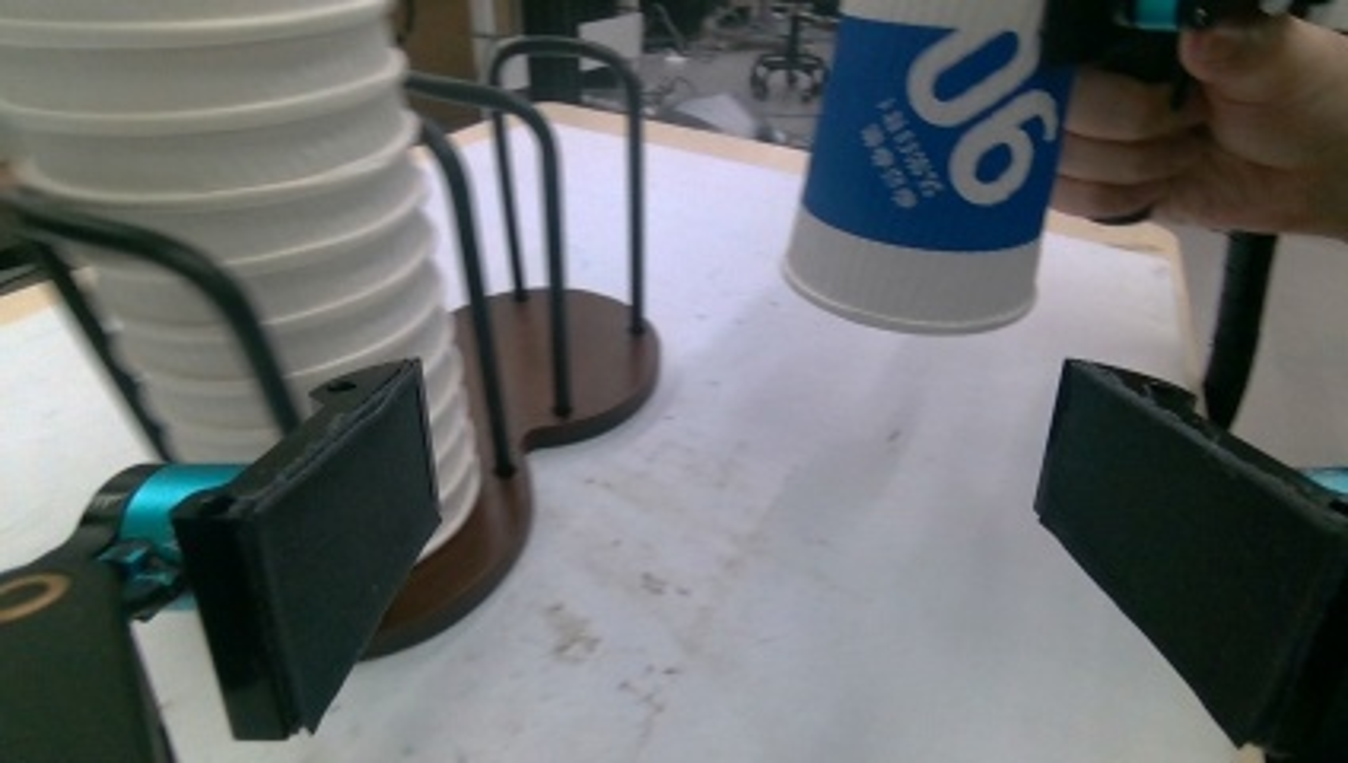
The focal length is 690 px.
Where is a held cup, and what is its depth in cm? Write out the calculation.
Position in the image: (929, 157)
Edge pixels: (816, 139), (1054, 180)
Span in the image = sqrt((1054 - 816)^2 + (180 - 139)^2) = 242 px
Actual span ≈ 6.4 cm
Depth = focal length * actual span / span in the image = 690 * 6.4 / 242 = 18.2 cm
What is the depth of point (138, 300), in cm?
14.4
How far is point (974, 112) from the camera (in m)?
0.172
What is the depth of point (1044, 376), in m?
0.327
